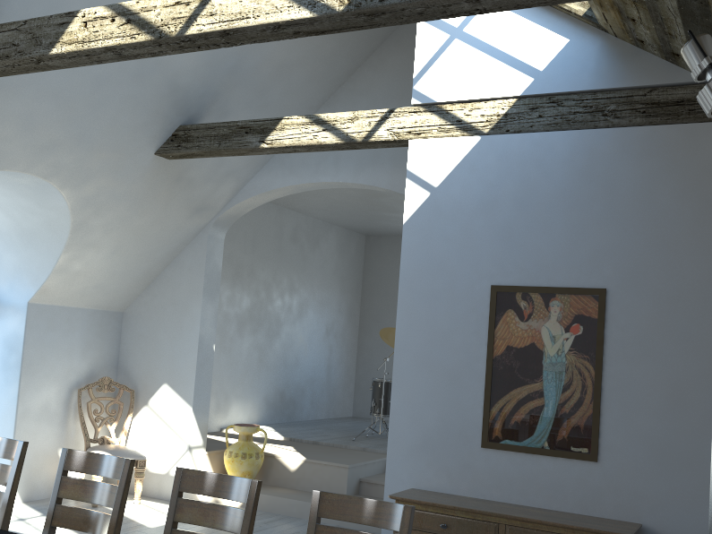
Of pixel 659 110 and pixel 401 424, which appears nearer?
pixel 659 110

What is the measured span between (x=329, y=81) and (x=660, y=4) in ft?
12.4

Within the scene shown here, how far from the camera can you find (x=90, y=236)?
7.09 metres

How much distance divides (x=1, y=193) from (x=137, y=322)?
6.62ft

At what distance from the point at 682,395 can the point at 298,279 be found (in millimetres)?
7311

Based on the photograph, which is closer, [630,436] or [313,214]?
[630,436]

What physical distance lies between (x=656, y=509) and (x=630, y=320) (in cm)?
111

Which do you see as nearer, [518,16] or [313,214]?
[518,16]

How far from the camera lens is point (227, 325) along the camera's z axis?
9.87 metres

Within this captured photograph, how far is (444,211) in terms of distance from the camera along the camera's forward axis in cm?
537

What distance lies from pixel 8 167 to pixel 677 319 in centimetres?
475

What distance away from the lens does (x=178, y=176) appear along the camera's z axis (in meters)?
7.12

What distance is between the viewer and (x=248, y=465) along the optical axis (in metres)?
7.82

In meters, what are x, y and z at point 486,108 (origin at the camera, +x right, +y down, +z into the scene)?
(0.88, -1.06, 5.33)

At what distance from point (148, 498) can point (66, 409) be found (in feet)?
3.83

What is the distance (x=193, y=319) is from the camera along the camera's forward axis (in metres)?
7.90

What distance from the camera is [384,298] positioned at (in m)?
12.7

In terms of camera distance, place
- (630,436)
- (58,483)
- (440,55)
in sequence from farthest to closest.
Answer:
(440,55), (630,436), (58,483)

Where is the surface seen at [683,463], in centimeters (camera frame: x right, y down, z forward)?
(188, 113, 446)

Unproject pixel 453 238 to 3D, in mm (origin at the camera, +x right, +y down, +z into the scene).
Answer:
(655, -189, 5311)

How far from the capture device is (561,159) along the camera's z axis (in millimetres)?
5025

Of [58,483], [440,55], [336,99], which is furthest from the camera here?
[336,99]

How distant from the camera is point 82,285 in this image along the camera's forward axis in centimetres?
760
